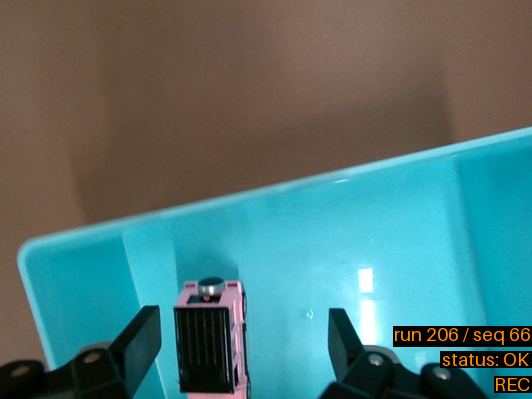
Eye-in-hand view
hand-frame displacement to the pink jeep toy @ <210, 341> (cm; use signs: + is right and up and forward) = [-3.0, -5.1, +6.4]
